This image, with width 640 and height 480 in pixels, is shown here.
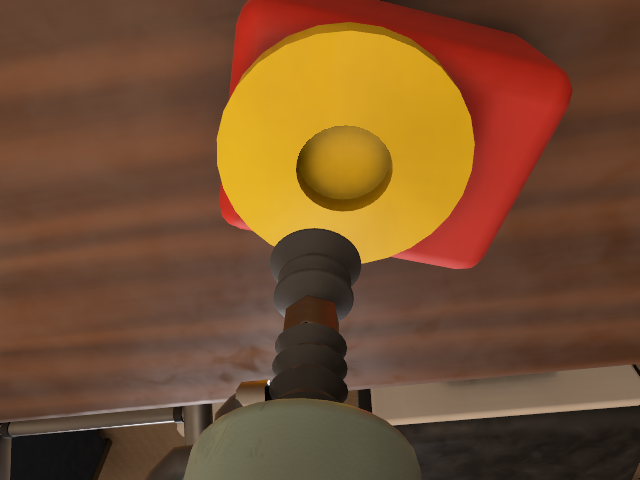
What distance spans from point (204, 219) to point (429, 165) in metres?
0.165

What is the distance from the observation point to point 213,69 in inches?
9.13

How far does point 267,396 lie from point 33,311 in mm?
320

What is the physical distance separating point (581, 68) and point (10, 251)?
1.185 ft

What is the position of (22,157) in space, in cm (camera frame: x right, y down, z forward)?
(-17.3, -4.8, 26.5)

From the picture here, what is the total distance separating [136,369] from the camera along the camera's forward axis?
0.382m

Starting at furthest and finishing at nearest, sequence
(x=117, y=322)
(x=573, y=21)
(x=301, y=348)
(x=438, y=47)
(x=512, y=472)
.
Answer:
(x=512, y=472)
(x=117, y=322)
(x=573, y=21)
(x=438, y=47)
(x=301, y=348)

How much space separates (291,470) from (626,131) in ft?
0.875

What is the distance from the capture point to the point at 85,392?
40.4 cm

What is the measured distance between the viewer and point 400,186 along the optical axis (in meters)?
0.173

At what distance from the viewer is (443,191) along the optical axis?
17.6cm

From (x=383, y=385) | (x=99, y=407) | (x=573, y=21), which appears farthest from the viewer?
(x=99, y=407)

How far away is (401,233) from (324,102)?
6.4 centimetres

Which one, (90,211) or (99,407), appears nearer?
(90,211)

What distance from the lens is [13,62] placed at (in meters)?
0.232

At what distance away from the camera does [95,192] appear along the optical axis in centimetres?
27.8

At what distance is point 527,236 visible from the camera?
29.0 cm

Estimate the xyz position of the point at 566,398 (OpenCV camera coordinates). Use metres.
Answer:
(0.397, 0.255, 0.733)

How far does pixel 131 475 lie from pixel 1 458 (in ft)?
4.765

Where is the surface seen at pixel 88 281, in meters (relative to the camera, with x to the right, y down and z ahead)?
(-0.164, 0.029, 0.323)

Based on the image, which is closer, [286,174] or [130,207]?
[286,174]

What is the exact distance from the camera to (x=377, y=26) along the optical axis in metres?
0.153

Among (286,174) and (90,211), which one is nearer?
(286,174)
